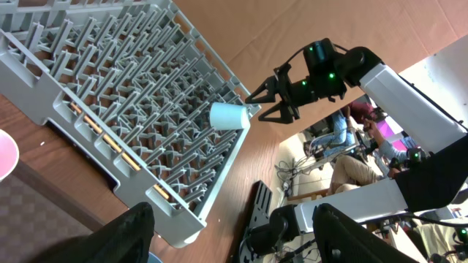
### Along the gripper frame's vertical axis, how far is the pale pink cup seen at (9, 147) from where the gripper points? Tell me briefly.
Go 5.9 cm down.

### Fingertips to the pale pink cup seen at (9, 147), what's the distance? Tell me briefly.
The gap is 30.4 cm.

